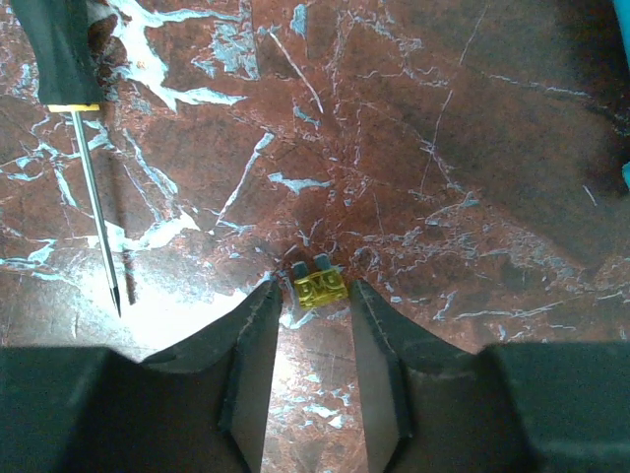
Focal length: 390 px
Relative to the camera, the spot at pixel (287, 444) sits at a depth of 17.4 cm.
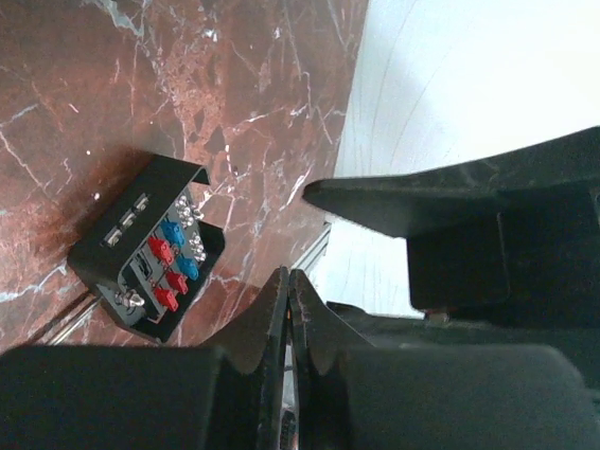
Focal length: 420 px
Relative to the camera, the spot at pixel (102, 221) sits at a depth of 21.8 cm.
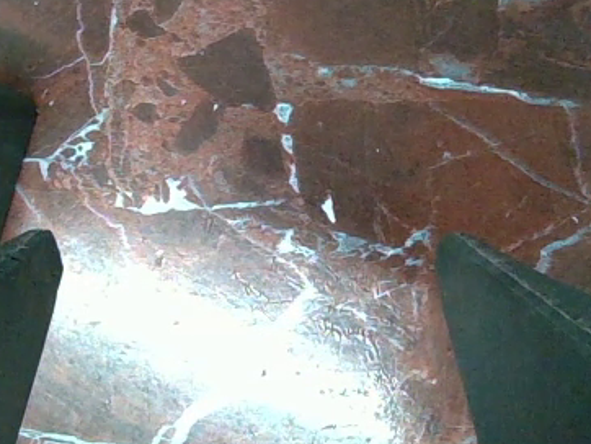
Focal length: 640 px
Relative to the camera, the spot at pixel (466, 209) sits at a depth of 18.6 cm.
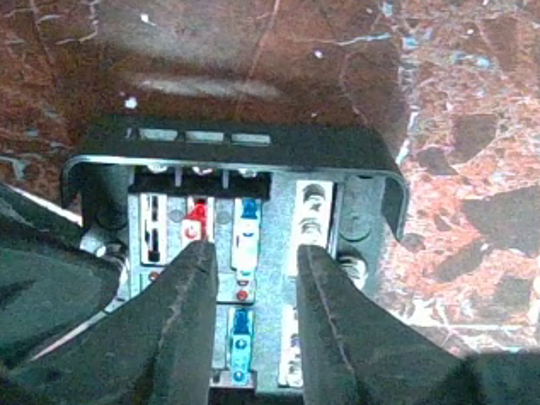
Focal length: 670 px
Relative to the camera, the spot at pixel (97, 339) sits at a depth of 8.7 cm.
